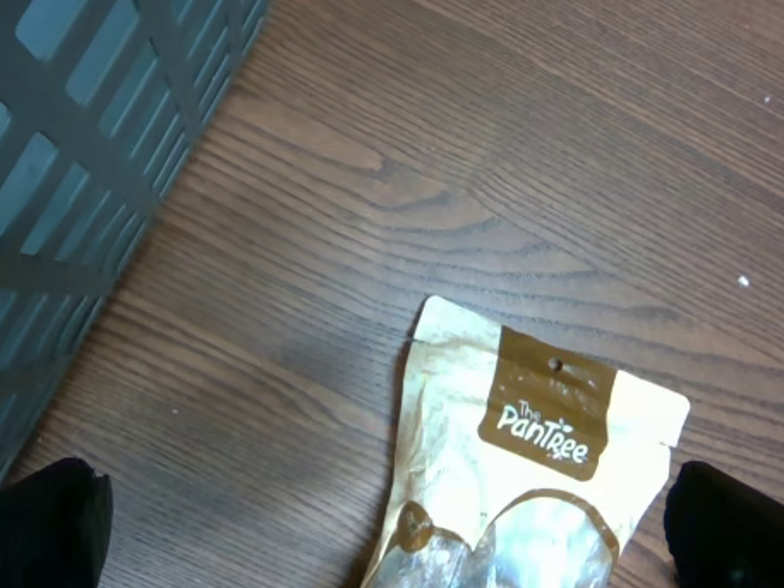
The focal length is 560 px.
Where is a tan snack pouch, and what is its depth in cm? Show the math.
Position in the image: (541, 432)
Endpoints: (396, 448), (635, 523)
Span in the image = √((635 − 396)² + (523 − 448)²) = 250 px
Real span ≈ 13.2 cm
Depth = focal length × real span ÷ span in the image = 560 × 13.2 ÷ 250 = 29.6 cm
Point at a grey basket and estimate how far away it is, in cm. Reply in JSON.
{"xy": [18, 98], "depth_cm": 11.2}
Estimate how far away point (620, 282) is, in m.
0.310
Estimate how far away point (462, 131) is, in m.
0.305
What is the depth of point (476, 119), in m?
0.307
